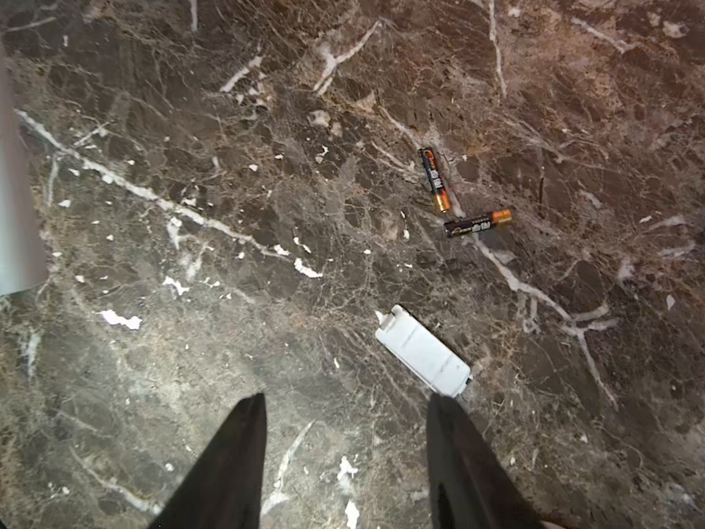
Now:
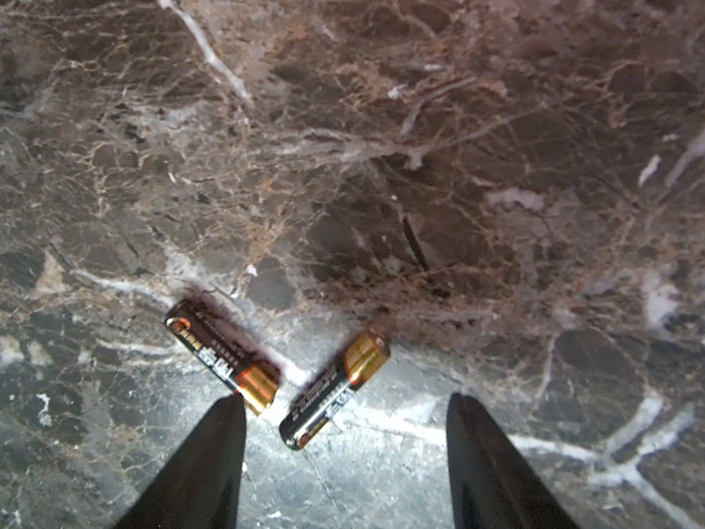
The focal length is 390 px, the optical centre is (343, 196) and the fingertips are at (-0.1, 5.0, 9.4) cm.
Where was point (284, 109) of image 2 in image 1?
[517, 107]
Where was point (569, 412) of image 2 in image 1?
[567, 294]
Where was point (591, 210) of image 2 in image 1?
[617, 221]
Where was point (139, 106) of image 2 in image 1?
[456, 65]
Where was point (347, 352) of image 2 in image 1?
[493, 212]
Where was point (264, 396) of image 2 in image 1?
[446, 206]
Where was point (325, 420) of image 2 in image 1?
[467, 232]
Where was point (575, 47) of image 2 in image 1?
[640, 159]
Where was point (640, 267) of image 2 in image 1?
[624, 253]
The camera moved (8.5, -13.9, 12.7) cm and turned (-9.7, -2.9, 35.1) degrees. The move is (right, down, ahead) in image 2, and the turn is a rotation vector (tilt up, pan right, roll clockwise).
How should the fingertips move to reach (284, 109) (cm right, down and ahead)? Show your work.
Match in image 1: (517, 107)
Lens distortion: small
Without the rotation = (517, 107) rotated by (9.7, 2.9, -35.1) degrees = (442, -66)
Parallax in y = -66 − 109 = -175 px
Pixels from centre = -66 − 196 = -262 px
Depth = (focal length × move down − pixels from centre × move ahead) ÷ parallax = (390 × (-13.9) − (-262) × 12.7) ÷ (-175) = (-5421 − (-3327.4)) ÷ (-175) = -2093.6 ÷ (-175) = 12.0 cm
Right of the camera ≈ -1.8 cm
Down from the camera ≈ -2.5 cm
Offset = (right, down, depth) − fingertips = (-1.8, -2.5, 12.0) − (-0.1, 5.0, 9.4) = (-1.7, -7.5, 2.6) cm
Would the fingertips close on that exact spot? no
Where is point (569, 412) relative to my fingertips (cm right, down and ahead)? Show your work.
Match in image 1: (567, 294)
Lens distortion: small
Without the rotation = (567, 294) rotated by (9.7, 2.9, -35.1) degrees = (590, 76)
Parallax in y = 76 − 412 = -336 px
Pixels from centre = 76 − 196 = -120 px
Depth = (focal length × move down − pixels from centre × move ahead) ÷ parallax = (390 × (-13.9) − (-120) × 12.7) ÷ (-336) = (-5421 − (-1524)) ÷ (-336) = -3897 ÷ (-336) = 11.6 cm
Right of the camera ≈ 6.8 cm
Down from the camera ≈ 6.0 cm
Offset = (right, down, depth) − fingertips = (6.8, 6.0, 11.6) − (-0.1, 5.0, 9.4) = (6.9, 1.0, 2.2) cm
Would the fingertips close on that exact spot? no
